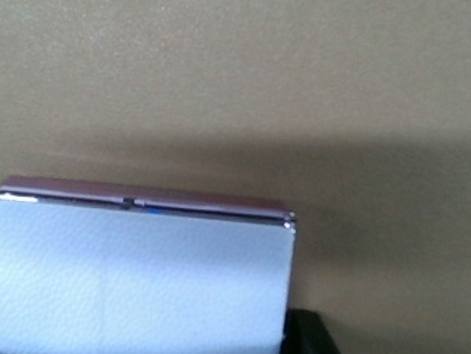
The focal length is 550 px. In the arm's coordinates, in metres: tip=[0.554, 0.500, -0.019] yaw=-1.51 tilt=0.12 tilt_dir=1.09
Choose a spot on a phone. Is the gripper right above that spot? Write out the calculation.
Phone: pixel (135, 327)
Spot straight below the gripper: (135, 324)
Offset right in the image ≈ 0.006 m
Offset up in the image ≈ 0.013 m
Image right, in the arm's axes = (cos(yaw), sin(yaw)) = (cos(-1.51), sin(-1.51)) = (0.061, -0.998)
Image up, in the arm's axes = (-sin(yaw), cos(yaw)) = (0.998, 0.061)
Move = offset right × image right + offset up × image up = 0.006 × (0.061, -0.998) + 0.013 × (0.998, 0.061) = (0.013, -0.005) m
Goal = tip + move = (0.554, 0.500) + (0.013, -0.005) = (0.567, 0.495) m
Distance to move = √(0.013² + (-0.005)²) = 0.014 m
Lined up (within 0.02 m)? 0.014 < 0.02, so yes
